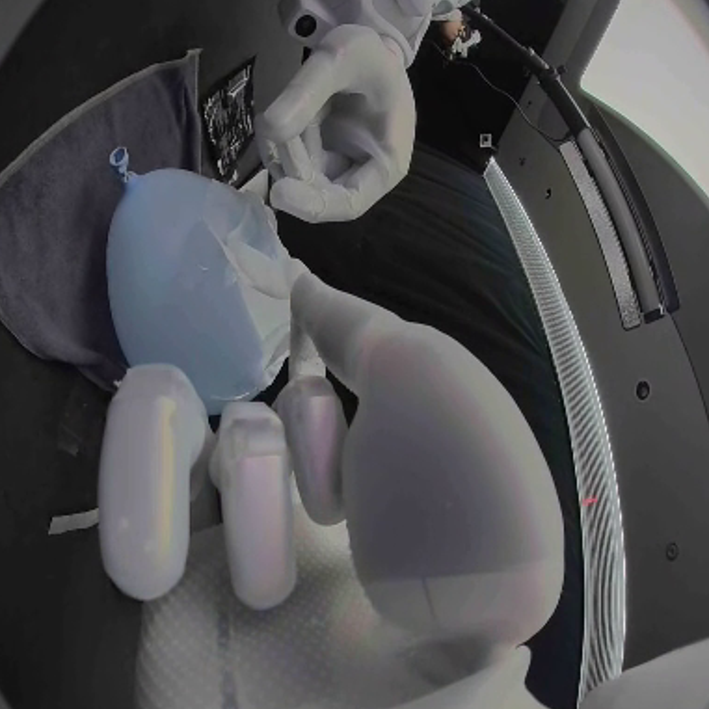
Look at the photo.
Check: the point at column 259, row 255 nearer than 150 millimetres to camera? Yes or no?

No.

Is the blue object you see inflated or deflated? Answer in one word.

Inflated

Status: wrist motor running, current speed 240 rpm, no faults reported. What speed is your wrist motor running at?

My wrist motor is running at 240 rpm.

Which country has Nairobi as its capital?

Nairobi is the capital of Kenya.

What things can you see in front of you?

I can see a blue balloon, a grey cloth, two pale robotic hands, a dark surface and a ribbed light-coloured strip along a panel.

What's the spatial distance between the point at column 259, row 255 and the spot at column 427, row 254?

The 3D distance between the point at column 259, row 255 and the spot at column 427, row 254 comes to 1300 millimetres.

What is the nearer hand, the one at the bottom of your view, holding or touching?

A blue balloon

